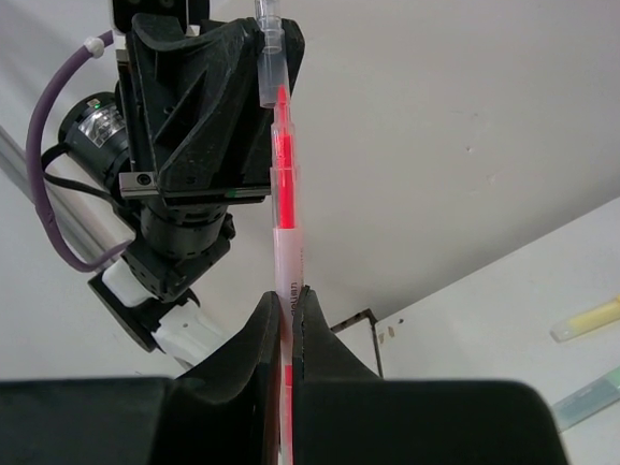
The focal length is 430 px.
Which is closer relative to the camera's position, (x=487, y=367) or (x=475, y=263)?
(x=487, y=367)

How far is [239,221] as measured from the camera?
71.7 cm

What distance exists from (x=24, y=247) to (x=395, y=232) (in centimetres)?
68.4

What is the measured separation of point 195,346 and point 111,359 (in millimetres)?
467

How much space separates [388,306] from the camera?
2.494 feet

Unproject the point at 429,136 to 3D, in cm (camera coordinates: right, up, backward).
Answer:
(18.3, 14.7, -65.7)

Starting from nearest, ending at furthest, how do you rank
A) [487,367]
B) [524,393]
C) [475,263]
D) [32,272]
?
[524,393] → [487,367] → [475,263] → [32,272]

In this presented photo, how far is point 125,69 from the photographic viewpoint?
0.733 ft

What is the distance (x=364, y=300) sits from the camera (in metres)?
0.760

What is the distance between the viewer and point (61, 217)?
66.4cm

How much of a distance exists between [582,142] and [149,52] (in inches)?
25.82

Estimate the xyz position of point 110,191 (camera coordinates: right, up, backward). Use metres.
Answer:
(-0.137, 0.028, -0.290)

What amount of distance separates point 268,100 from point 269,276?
62.6 cm

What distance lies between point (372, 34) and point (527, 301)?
0.428m

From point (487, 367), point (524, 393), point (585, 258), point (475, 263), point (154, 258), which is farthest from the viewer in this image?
point (475, 263)

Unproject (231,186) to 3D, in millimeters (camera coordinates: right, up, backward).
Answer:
(-37, 21, -198)

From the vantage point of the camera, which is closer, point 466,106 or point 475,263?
point 466,106

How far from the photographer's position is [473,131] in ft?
2.128

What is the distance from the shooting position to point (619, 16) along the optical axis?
1.917 ft

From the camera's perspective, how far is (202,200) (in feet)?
0.664

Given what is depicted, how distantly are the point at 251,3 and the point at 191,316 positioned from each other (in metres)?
0.447

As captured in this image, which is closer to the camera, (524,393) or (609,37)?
(524,393)

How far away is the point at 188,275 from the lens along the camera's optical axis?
335mm
